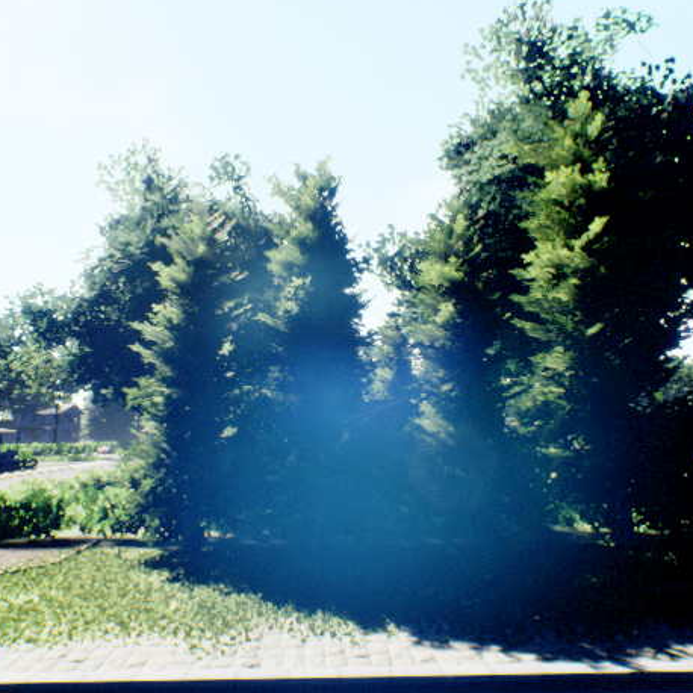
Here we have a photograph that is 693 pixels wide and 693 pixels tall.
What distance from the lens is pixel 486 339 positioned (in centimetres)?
1756

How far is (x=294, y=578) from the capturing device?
13060 millimetres

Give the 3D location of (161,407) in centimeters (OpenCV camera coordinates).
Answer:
(-621, 203, 1592)

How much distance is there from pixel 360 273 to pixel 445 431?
6460 mm

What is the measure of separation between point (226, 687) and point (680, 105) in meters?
36.3

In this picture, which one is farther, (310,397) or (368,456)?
(368,456)

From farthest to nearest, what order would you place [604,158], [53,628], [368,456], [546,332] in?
[604,158], [546,332], [368,456], [53,628]

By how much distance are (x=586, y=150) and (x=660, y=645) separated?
1518cm

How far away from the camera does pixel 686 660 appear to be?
875cm

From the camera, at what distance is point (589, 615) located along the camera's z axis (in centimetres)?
1056

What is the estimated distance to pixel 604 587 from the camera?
1241cm

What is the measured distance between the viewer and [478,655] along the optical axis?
8.82m

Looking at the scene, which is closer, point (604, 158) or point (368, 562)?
point (368, 562)

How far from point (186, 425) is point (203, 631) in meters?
7.52

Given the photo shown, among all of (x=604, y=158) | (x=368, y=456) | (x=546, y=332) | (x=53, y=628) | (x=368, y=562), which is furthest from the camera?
(x=604, y=158)

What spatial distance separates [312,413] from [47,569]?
888 centimetres

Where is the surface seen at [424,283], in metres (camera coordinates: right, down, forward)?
(2.92, -2.41, 18.56)

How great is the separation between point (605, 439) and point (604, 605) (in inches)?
235

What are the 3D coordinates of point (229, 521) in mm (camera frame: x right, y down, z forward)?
(-3920, 5773, 16032)

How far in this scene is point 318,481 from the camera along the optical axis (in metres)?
15.5

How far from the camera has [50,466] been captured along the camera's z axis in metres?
58.6

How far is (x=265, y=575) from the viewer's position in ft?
44.4

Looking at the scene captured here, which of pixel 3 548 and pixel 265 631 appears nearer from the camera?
pixel 265 631
